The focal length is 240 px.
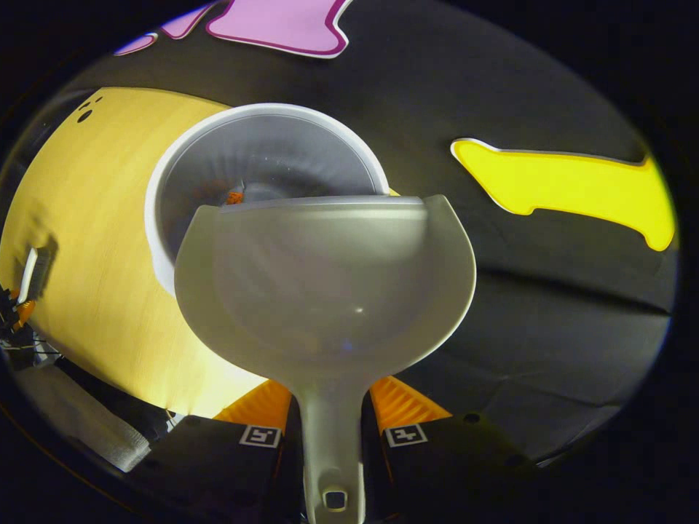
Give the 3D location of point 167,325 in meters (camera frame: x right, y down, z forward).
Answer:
(-0.303, 0.121, 0.289)

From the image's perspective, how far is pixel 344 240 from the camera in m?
0.187

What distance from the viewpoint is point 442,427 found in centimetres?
6.1

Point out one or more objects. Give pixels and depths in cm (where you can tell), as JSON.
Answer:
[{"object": "wooden desktop", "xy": [81, 241]}, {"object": "small orange scrap", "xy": [235, 197]}, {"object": "dustpan", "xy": [328, 291]}, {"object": "white garbage bin", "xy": [183, 174], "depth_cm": 16.7}]

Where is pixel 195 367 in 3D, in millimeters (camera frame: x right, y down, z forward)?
(-265, 211, 302)

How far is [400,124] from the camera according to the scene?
22.3 centimetres

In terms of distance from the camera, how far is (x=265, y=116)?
18.0 centimetres

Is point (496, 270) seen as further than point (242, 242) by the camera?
Yes

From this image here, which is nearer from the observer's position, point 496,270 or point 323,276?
point 323,276

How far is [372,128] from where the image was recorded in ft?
0.845

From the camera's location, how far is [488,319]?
1.524ft

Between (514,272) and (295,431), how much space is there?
1.747 feet

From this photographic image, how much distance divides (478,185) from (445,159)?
6.2 centimetres

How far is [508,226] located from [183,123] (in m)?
0.643

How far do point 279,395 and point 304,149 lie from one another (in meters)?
0.272

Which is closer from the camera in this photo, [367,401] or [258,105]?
[367,401]

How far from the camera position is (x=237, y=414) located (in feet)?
0.242

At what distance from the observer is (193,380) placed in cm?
29.5
